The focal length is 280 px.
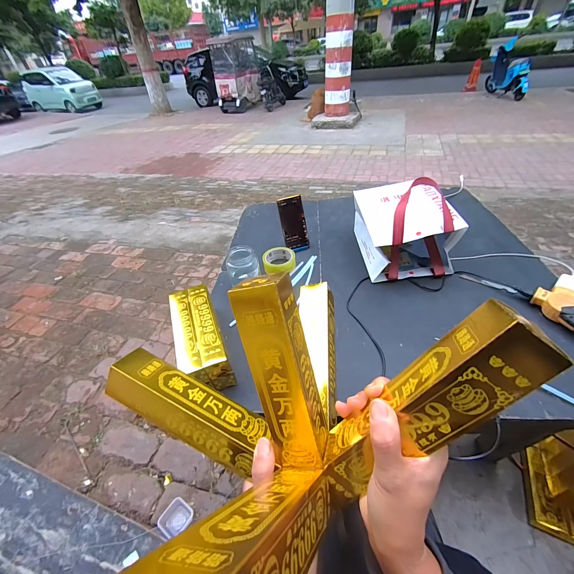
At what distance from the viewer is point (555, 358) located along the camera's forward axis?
17.0cm

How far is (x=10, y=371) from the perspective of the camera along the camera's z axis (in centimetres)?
120.6

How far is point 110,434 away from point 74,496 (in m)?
0.183

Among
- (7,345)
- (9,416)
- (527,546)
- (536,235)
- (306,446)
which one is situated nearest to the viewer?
(306,446)

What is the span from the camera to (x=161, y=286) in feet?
5.051

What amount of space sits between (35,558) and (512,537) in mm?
1236

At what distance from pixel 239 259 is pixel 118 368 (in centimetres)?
42.8

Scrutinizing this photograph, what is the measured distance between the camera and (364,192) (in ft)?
2.591

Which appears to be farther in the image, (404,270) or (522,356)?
(404,270)

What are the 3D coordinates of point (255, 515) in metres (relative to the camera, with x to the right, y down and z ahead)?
(-0.018, 0.127, 0.153)

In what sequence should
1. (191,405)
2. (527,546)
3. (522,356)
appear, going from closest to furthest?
(522,356) < (191,405) < (527,546)

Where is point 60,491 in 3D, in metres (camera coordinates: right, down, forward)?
(-0.702, 0.635, 0.855)

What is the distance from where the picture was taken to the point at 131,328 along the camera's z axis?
4.396 feet

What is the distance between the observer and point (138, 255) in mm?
1765

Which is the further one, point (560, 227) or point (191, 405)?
point (560, 227)

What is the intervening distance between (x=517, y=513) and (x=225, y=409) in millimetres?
888

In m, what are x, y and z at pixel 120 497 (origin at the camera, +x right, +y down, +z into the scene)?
(-0.510, 0.643, 0.842)

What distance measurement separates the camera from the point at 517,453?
795mm

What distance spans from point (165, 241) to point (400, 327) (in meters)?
1.680

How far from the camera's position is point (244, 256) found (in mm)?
687

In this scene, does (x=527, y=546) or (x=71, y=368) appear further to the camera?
(x=71, y=368)

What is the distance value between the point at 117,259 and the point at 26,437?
1.051m

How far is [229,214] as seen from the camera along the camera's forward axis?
2.250 m
